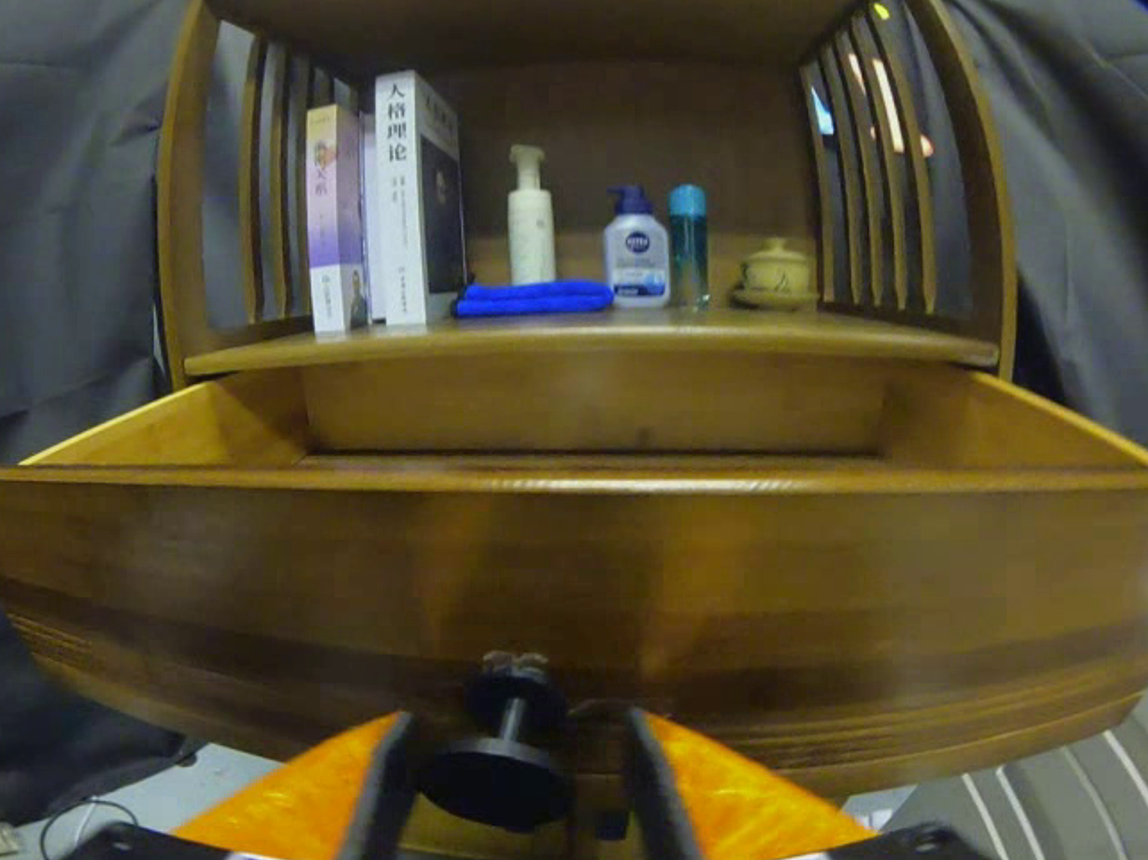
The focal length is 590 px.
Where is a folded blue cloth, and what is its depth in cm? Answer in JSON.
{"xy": [533, 297], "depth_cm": 48.3}
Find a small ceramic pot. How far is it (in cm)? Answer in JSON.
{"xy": [775, 274], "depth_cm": 50.3}
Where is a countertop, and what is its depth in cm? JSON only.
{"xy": [896, 344], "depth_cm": 28.9}
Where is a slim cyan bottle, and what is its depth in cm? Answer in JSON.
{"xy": [689, 245], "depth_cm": 50.8}
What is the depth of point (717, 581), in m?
0.135
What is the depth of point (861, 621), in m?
0.135
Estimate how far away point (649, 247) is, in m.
0.499
